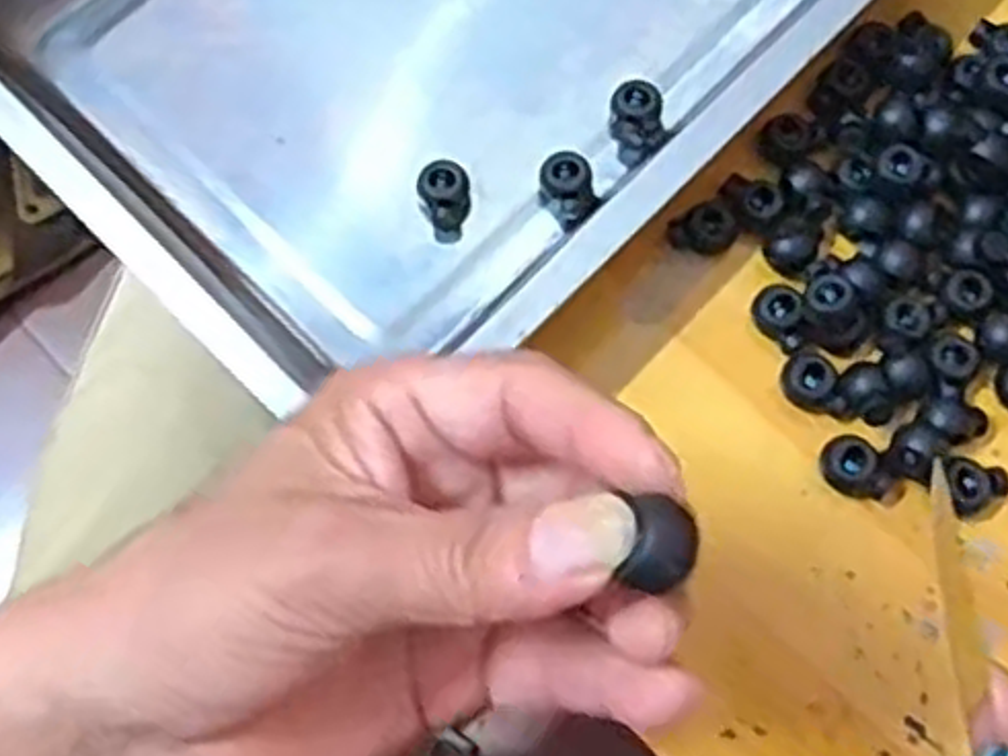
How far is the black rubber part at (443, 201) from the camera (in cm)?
41.0
